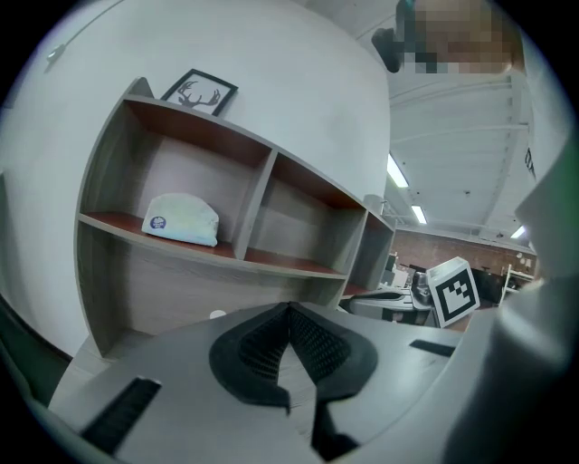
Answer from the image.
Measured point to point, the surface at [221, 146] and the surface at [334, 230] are 412 millimeters apart.
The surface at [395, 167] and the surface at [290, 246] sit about 2117 millimeters from each other.
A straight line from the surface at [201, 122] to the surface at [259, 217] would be 249 millimeters long.
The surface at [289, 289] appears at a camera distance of 439 millimeters.
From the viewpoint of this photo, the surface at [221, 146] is 244 millimeters away.
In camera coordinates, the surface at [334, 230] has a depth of 464 millimeters.
